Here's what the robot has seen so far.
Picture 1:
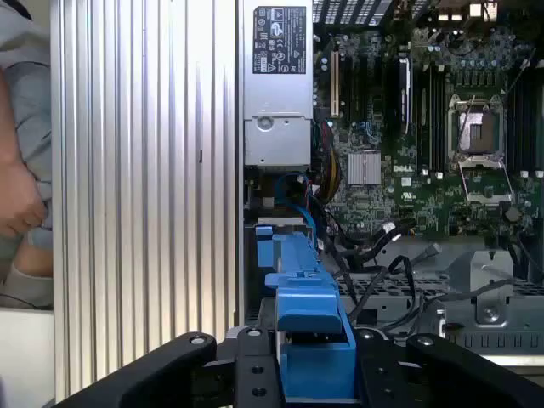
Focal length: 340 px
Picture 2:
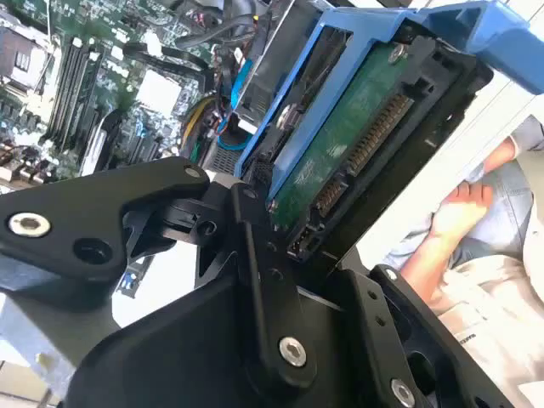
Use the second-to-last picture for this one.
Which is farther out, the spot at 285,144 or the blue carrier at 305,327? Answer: spot at 285,144
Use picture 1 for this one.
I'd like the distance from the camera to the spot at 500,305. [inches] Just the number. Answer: 15.1
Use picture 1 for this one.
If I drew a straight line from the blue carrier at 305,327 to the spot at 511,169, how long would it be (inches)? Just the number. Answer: 18.8
